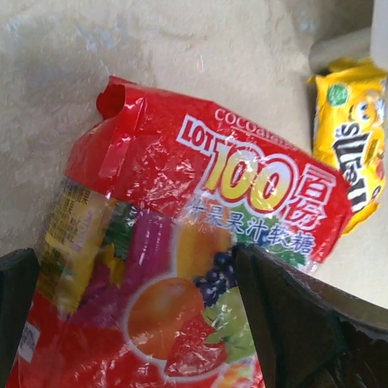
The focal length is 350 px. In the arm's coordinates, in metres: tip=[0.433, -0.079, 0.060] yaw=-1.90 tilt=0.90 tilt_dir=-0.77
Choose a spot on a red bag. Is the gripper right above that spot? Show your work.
Red bag: at (197, 243)
Spot straight below the gripper: (138, 255)
Error right in the image: about 0.018 m
Error up in the image: about 0.006 m
Image right, in the arm's axes = (cos(yaw), sin(yaw)) = (cos(-1.90), sin(-1.90)) = (-0.323, -0.946)
Image up, in the arm's axes = (-sin(yaw), cos(yaw)) = (0.946, -0.323)
Move = error right * image right + error up * image up = 0.018 * (-0.323, -0.946) + 0.006 * (0.946, -0.323) = (0.000, -0.019) m
New position = tip + move = (0.433, -0.079) + (0.000, -0.019) = (0.433, -0.098) m
Distance to move = sqrt(0.000^2 + (-0.019)^2) = 0.019 m
Lined up (within 0.02 m)? 0.019 < 0.02, so yes
